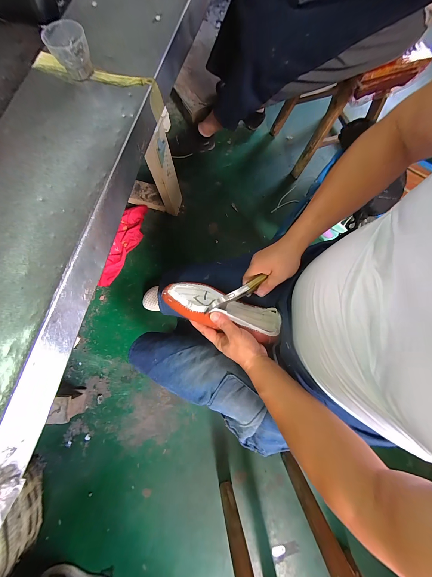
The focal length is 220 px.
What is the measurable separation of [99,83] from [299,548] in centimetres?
151.9

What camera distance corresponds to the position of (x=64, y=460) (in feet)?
2.92

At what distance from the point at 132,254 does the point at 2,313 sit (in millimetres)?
790

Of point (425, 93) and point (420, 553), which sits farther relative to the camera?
point (425, 93)

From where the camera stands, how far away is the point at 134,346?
0.50m

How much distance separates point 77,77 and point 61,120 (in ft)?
0.29

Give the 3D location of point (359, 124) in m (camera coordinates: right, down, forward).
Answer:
(0.386, -0.441, 0.586)

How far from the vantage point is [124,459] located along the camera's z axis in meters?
0.90

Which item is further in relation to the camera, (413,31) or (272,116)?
(272,116)

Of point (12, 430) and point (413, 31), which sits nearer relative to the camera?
point (12, 430)

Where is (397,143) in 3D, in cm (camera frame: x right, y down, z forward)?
(25.1, -20.0, 30.1)

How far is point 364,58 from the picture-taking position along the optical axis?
2.202ft

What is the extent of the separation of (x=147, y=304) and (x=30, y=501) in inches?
32.83

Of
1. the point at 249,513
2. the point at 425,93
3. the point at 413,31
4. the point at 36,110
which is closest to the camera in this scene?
the point at 425,93

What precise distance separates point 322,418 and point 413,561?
132 mm

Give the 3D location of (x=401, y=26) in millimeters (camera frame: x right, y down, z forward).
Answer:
(522, -734, 612)

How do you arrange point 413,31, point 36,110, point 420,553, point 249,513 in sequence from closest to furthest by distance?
point 420,553 → point 36,110 → point 413,31 → point 249,513

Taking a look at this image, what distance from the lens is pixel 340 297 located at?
0.28 metres

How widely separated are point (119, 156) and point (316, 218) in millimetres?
339

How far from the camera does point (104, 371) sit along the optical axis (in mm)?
957

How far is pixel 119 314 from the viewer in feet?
3.29

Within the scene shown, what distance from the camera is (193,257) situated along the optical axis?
1.06 m

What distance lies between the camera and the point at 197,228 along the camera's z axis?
106.1 cm
